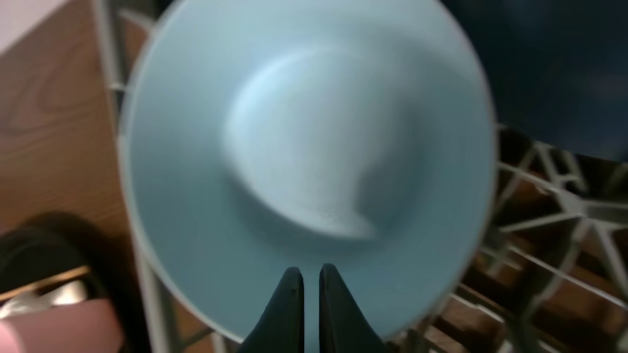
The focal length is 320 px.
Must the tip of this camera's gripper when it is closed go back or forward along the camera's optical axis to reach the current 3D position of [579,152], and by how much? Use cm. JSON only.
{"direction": "forward", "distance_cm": 3.4}

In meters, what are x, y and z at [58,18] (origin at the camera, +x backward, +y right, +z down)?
(-0.382, -0.306, -0.190)

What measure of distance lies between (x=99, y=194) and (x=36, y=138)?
0.465ft

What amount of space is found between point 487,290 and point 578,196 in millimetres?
72

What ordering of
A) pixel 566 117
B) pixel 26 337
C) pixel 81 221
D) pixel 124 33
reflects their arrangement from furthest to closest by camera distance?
pixel 81 221, pixel 26 337, pixel 124 33, pixel 566 117

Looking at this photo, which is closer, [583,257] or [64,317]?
[583,257]

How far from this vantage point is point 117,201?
325 millimetres

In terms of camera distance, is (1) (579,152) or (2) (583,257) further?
(2) (583,257)

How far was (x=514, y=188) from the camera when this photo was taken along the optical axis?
17.9cm

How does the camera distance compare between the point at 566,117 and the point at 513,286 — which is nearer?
the point at 566,117

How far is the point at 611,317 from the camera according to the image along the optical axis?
0.165 meters

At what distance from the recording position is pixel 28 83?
402mm

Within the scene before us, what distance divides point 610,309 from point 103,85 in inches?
17.81

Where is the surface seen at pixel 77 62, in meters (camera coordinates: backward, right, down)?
(-0.363, -0.270, -0.130)

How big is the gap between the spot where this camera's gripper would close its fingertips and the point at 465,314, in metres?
0.142

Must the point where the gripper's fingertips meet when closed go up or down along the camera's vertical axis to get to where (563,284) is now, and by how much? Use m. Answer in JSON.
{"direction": "down", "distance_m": 0.025}

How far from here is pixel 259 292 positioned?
0.405 feet

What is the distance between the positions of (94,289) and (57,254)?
0.257 feet

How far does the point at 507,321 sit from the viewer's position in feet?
0.564

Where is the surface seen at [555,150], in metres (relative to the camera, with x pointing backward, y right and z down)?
(-0.164, 0.127, -0.013)

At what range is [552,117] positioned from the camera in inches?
5.01

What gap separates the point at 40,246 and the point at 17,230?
0.106 ft

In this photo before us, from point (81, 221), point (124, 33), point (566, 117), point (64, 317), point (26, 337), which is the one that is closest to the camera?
point (566, 117)

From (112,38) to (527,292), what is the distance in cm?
28.2

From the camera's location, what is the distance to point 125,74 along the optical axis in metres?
0.187

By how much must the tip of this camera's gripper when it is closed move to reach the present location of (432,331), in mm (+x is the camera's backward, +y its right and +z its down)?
(-103, 76, 63)

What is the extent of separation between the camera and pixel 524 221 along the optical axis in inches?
6.89
